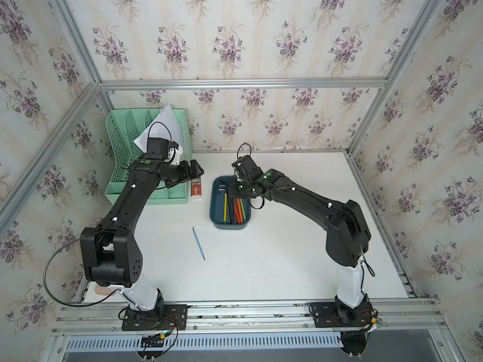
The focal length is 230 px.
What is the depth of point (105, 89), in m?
0.97
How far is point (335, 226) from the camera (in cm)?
48.2
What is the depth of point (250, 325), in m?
0.74
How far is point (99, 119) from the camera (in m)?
0.97
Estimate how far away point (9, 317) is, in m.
0.60
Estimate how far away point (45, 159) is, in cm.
66.7
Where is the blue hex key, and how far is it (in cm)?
(196, 239), 92.4 cm
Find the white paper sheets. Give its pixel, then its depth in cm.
(165, 125), 75.5 cm
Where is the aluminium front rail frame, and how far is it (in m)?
(293, 319), 0.745 m
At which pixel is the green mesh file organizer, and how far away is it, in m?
(123, 125), 0.975 m
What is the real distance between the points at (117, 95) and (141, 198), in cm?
67.9
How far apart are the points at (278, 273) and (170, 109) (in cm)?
79.7
